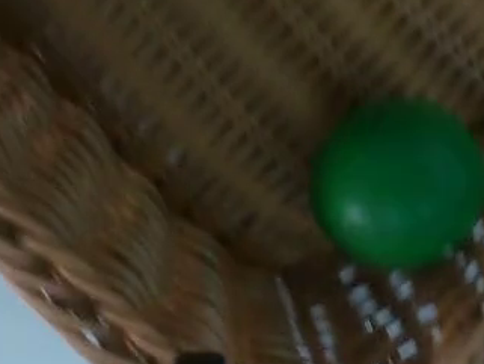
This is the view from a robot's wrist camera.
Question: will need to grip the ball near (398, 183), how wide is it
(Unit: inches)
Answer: 1.6

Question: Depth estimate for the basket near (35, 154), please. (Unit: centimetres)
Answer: 22.9

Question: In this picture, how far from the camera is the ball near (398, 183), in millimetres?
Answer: 217

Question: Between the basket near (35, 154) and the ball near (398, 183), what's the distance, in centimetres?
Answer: 8.9

